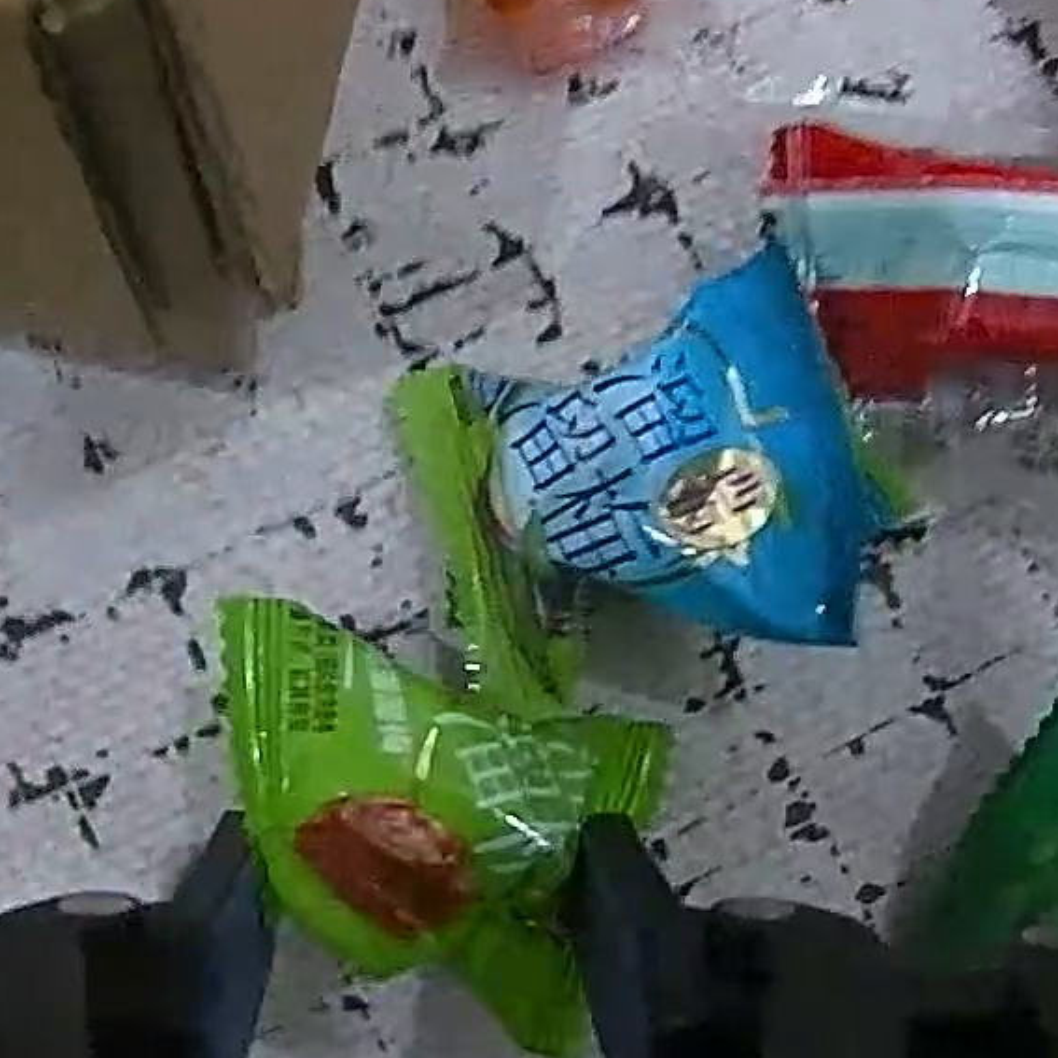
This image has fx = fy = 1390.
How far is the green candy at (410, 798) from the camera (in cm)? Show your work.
Real size ≈ 3.2 cm
Endpoints: (353, 968), (447, 689)
Apparent size = √((447 − 353)² + (968 − 689)²) = 294 px
Depth = focal length × real size ÷ apparent size = 1390 × 3.2 ÷ 294 = 15.1 cm
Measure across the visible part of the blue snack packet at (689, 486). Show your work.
Real size ≈ 5.3 cm
Endpoints: (446, 574), (853, 428)
Apparent size = √((853 − 446)² + (574 − 428)²) = 432 px
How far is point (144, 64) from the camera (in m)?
0.098
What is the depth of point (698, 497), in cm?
15.2
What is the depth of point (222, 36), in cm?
10.9
